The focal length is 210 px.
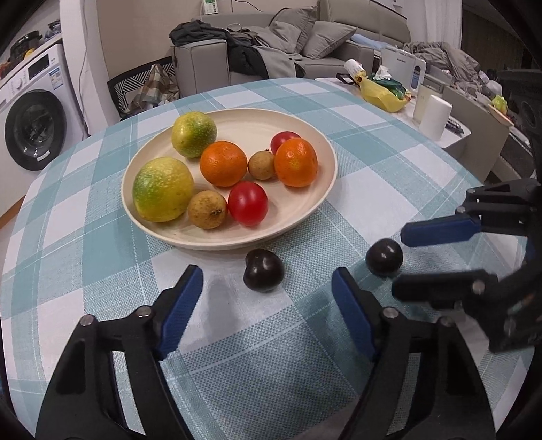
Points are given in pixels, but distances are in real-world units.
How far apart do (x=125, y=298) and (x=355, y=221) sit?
0.188 meters

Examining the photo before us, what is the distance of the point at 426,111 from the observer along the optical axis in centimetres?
42.6

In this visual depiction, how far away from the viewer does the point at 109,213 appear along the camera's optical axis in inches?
6.65

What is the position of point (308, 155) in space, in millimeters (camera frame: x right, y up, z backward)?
(28, 49, -156)

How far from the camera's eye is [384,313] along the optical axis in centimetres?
6.9

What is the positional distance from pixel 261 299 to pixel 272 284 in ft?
0.053

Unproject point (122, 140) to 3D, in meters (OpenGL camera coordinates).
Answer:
(-0.235, 0.125, -0.263)

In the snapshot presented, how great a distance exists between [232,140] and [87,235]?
7.43 inches

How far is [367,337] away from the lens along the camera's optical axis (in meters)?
0.064

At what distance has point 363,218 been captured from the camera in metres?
0.168

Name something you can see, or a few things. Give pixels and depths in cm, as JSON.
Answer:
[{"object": "cream plate", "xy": [330, 157], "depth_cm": 18.0}, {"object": "grey sofa", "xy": [201, 68], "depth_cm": 76.4}, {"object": "yellow bag", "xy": [380, 94], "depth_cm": 50.7}]

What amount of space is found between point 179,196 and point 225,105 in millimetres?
253

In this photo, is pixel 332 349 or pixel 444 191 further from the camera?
pixel 444 191

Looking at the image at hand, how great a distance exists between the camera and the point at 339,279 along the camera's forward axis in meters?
0.101

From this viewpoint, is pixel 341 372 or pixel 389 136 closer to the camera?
pixel 341 372

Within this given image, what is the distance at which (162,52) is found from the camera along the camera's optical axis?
1.045 m

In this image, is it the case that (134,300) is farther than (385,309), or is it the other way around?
(134,300)

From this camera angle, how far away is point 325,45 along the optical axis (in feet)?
3.519
